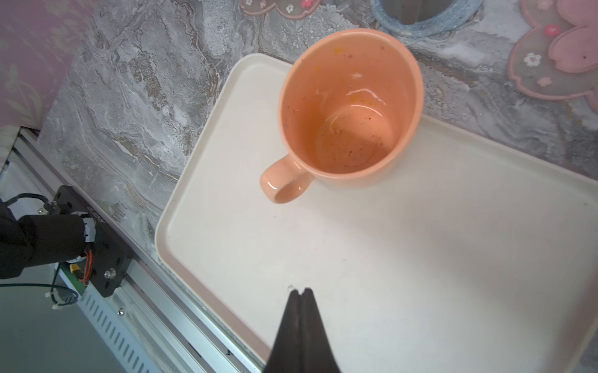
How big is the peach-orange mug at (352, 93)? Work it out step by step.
Actual span ≈ 9.0 cm
Opposite edges: (332, 181), (368, 29)
Apparent span = √((368 − 332)² + (181 − 29)²) = 156 px
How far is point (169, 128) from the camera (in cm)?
30.4
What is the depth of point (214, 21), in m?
0.301
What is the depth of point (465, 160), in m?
0.186
